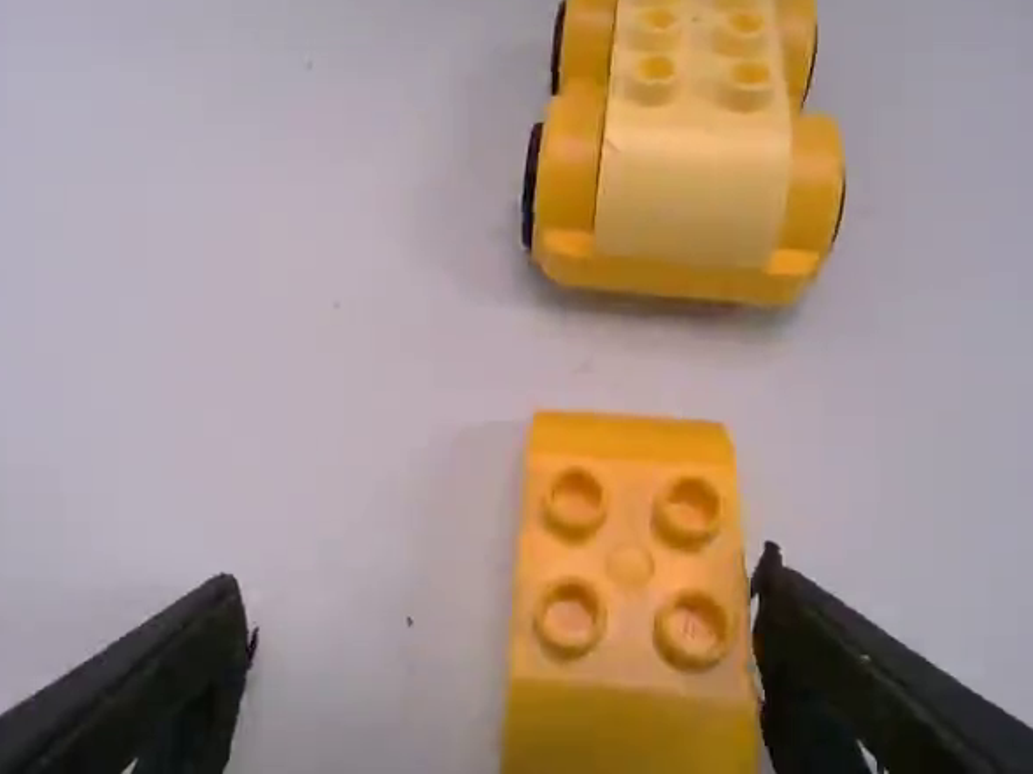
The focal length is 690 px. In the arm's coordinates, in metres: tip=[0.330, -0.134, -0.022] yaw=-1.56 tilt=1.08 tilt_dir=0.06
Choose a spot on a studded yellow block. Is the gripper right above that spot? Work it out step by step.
Studded yellow block: at (630, 681)
Going straight down, the gripper lands at: (502, 608)
Offset right in the picture ≈ 0.016 m
Offset up in the picture ≈ -0.010 m
Picture right, in the arm's axes = (cos(yaw), sin(yaw)) = (cos(-1.56), sin(-1.56)) = (0.011, -1.000)
Picture up, in the arm's axes = (-sin(yaw), cos(yaw)) = (1.000, 0.011)
Move = offset right × picture right + offset up × picture up = 0.016 × (0.011, -1.000) + (-0.010) × (1.000, 0.011) = (-0.010, -0.016) m
Target = tip + move = (0.330, -0.134) + (-0.010, -0.016) = (0.320, -0.150) m
Distance to move = √((-0.010)² + (-0.016)²) = 0.019 m
Lined up (within 0.02 m)? 0.019 < 0.02, so yes
